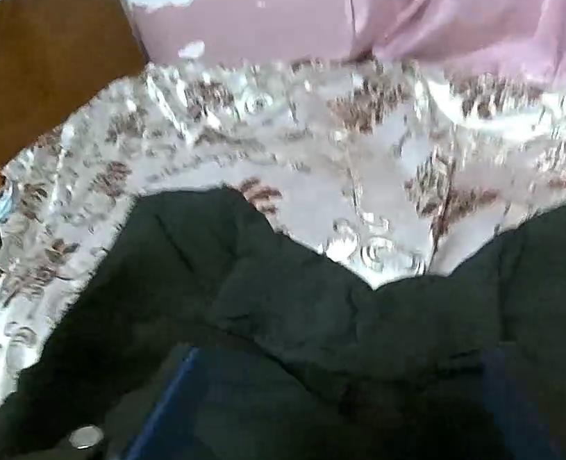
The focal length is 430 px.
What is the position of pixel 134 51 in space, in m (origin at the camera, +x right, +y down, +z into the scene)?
(-0.541, -0.625, 1.360)

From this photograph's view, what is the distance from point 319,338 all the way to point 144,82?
1.138m

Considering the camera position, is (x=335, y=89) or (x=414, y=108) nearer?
(x=414, y=108)

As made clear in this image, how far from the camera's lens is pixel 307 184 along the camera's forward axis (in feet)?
1.707

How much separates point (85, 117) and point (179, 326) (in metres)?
0.995

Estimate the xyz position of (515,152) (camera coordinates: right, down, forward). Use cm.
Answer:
(36.1, -12.4, 59.3)

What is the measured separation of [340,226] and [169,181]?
0.853 feet

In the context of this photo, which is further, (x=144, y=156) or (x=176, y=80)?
(x=176, y=80)

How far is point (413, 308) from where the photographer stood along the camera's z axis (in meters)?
0.323

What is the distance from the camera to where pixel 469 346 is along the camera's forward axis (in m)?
0.265

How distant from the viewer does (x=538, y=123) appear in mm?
624

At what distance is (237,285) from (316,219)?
143 mm

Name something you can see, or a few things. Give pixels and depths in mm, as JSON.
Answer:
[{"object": "dark cloth", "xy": [408, 297], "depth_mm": 336}]

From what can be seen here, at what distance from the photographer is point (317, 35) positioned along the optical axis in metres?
1.089

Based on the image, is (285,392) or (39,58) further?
(39,58)

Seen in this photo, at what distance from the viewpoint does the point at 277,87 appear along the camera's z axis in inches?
35.23

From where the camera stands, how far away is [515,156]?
1.917ft

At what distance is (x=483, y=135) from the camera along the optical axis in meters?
0.644
